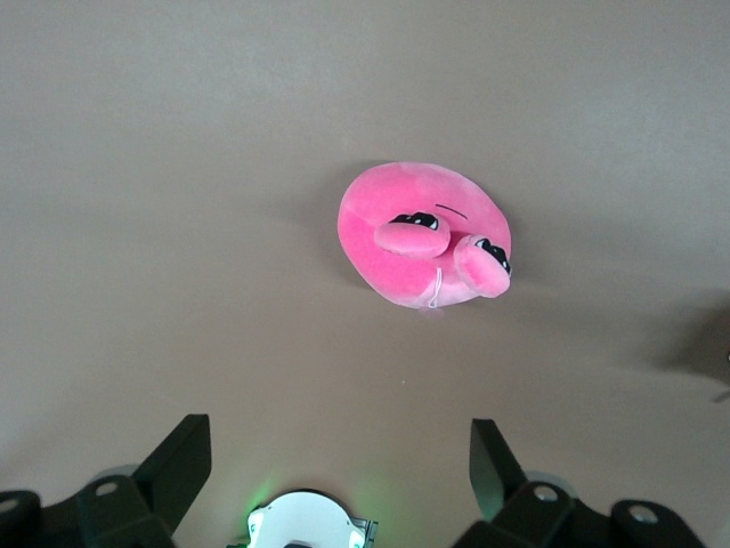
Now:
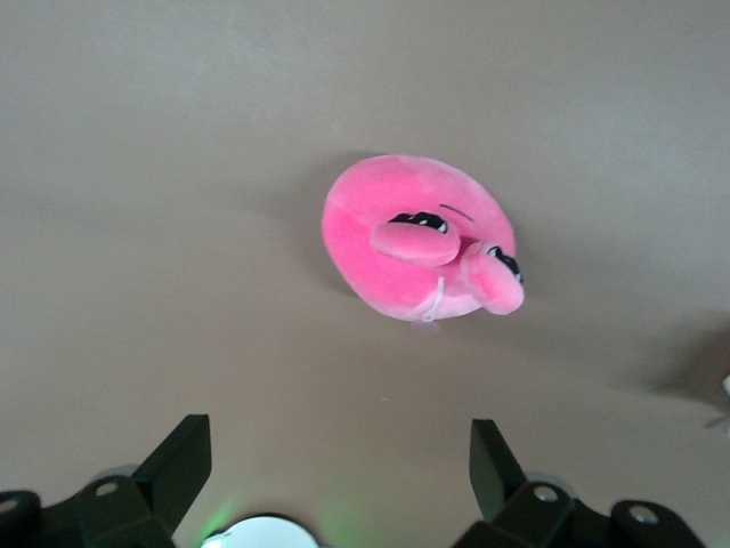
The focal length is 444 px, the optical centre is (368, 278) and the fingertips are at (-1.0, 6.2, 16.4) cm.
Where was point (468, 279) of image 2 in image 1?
[459, 268]
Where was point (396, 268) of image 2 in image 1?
[400, 262]
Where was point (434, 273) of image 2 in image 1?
[432, 265]
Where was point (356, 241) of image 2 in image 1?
[365, 240]
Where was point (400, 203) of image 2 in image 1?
[401, 205]
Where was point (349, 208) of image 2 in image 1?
[358, 211]
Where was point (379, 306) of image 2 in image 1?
[389, 296]
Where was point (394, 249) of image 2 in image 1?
[392, 245]
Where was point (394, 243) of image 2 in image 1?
[391, 240]
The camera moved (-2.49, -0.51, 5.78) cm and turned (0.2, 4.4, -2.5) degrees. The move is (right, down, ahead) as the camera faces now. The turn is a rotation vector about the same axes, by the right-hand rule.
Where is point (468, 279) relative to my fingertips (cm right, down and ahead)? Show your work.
Match in image 1: (459, 268)
Lens distortion: small
Without the rotation = (459, 268) rotated by (-0.2, -4.4, 2.5) degrees = (424, 273)
Shift in x = 424 - 468 = -44 px
Pixels from centre = 424 - 368 = 56 px
Depth = (focal length · move right - pixels from centre · move ahead) / shift = (444 · (-2.49) - 56 · 5.78) / (-44) = (-1105.56 - 323.68) / (-44) = -1429.24 / (-44) = 32.5 cm
Right of the camera = (x - centre x) · depth / focal length = (468 - 368) · 32.5 / 444 = 7.3 cm
Down from the camera = (y - centre y) · depth / focal length = (279 - 278) · 32.5 / 444 = 0.1 cm
Offset = (right, down, depth) - fingertips = (7.3, 0.1, 32.5) - (-1.0, 6.2, 16.4) = (8.3, -6.1, 16.1) cm
Would the fingertips close on that exact spot? no
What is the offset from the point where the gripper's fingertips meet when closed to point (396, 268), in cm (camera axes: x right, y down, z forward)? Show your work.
Match in image 1: (400, 262)
Lens distortion: small
Without the rotation = (400, 262) rotated by (-0.2, -4.4, 2.5) degrees = (366, 264)
Shift in x = 366 - 396 = -30 px
Pixels from centre = 366 - 368 = -2 px
Depth = (focal length · move right - pixels from centre · move ahead) / shift = (444 · (-2.49) - (-2) · 5.78) / (-30) = (-1105.56 - (-11.56)) / (-30) = -1094 / (-30) = 36.5 cm
Right of the camera = (x - centre x) · depth / focal length = (396 - 368) · 36.5 / 444 = 2.3 cm
Down from the camera = (y - centre y) · depth / focal length = (268 - 278) · 36.5 / 444 = -0.8 cm
Offset = (right, down, depth) - fingertips = (2.3, -0.8, 36.5) - (-1.0, 6.2, 16.4) = (3.3, -7.0, 20.1) cm
Would the fingertips close on that exact spot? no
